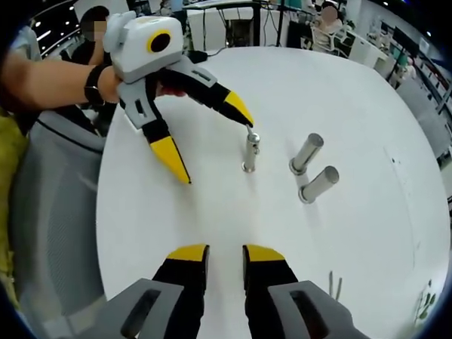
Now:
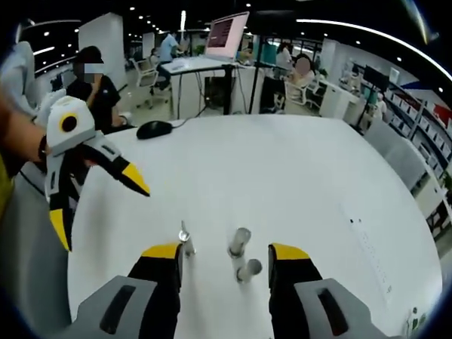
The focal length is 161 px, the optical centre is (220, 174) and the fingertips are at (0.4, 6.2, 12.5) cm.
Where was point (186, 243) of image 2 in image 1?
[253, 147]
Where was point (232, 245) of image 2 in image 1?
[298, 156]
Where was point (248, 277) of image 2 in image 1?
[314, 196]
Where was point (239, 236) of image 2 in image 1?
[310, 143]
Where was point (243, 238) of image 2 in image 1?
[314, 146]
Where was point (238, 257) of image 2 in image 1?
[300, 174]
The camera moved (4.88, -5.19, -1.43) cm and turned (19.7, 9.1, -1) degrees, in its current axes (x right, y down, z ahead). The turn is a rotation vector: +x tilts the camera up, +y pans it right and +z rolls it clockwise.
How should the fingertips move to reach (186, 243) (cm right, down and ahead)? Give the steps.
Match in image 1: (253, 147)
Lens distortion: too large to triangulate
Depth ≈ 17.5 cm
Right of the camera ≈ -4.1 cm
Down from the camera ≈ 8.1 cm
Offset = (right, down, depth) - fingertips = (-4.1, 8.1, 17.5) - (0.4, 6.2, 12.5) = (-4.5, 1.9, 5.0) cm
Between the fingers? no
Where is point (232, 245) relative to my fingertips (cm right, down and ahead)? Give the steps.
Match in image 1: (298, 156)
Lens distortion: too large to triangulate
Depth ≈ 20.6 cm
Right of the camera ≈ 1.7 cm
Down from the camera ≈ 9.7 cm
Offset = (right, down, depth) - fingertips = (1.7, 9.7, 20.6) - (0.4, 6.2, 12.5) = (1.3, 3.5, 8.1) cm
Between the fingers? no
